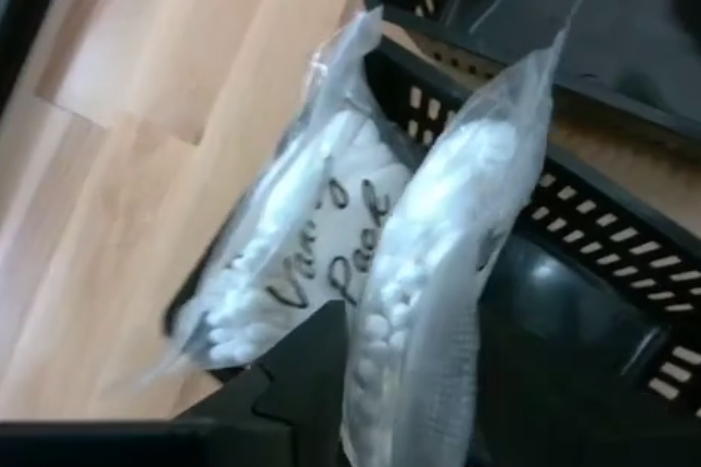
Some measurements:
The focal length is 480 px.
Up or down, and how much, to bring the fingers in line with the white crinkly packet @ column 420, row 316 in the wrist camera picture? I need it in cm. Leave out the unit. Count down as positive. Answer: -0.9
Estimate the camera's range to the white crinkly packet @ column 420, row 316. I need it in cm. Leave out the unit. Answer: 9.3
